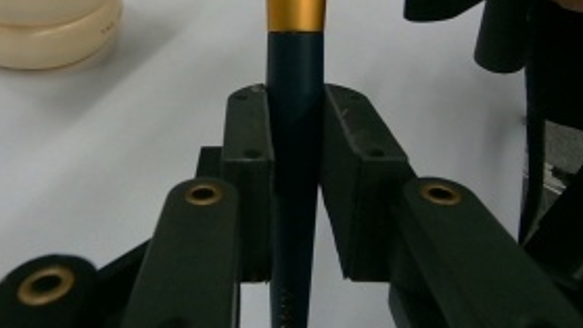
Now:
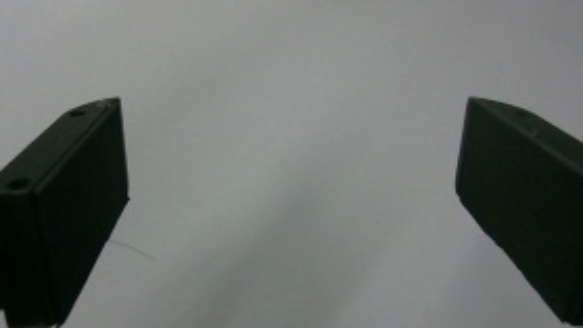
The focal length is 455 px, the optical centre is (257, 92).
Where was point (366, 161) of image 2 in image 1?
out of view
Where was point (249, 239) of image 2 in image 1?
out of view
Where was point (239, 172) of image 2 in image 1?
out of view
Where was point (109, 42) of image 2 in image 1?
out of view
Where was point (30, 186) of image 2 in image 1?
on the gripper
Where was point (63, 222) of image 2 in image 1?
on the gripper
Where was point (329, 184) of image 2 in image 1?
out of view
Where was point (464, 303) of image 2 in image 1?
out of view
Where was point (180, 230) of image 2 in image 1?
out of view
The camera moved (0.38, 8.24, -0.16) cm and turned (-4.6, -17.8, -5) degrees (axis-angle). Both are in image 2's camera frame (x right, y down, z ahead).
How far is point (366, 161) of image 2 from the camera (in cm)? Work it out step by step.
In image 1: out of view, so can't triangulate
Depth ~ 18.5 cm
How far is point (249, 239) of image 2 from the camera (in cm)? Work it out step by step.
In image 1: out of view, so can't triangulate
Depth ~ 16.3 cm
